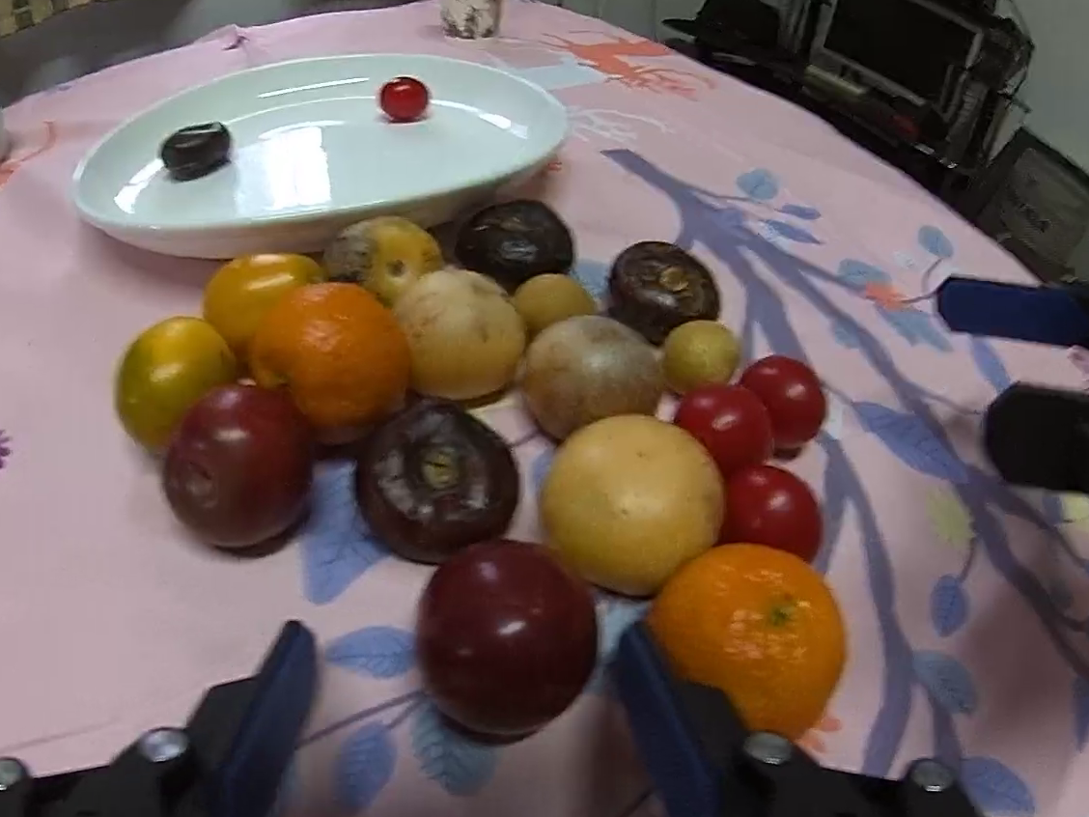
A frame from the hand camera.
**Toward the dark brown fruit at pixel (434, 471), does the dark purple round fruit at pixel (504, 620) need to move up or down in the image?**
Up.

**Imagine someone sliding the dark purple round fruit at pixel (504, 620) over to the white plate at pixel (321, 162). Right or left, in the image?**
Left.

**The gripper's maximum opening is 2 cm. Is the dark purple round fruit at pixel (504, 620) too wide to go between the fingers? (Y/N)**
Y.

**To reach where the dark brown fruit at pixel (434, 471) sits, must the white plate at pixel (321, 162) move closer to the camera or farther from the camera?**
Closer.

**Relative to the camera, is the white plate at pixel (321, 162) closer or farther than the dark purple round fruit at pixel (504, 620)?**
Farther.

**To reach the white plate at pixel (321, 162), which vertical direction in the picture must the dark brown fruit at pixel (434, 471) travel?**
Up.

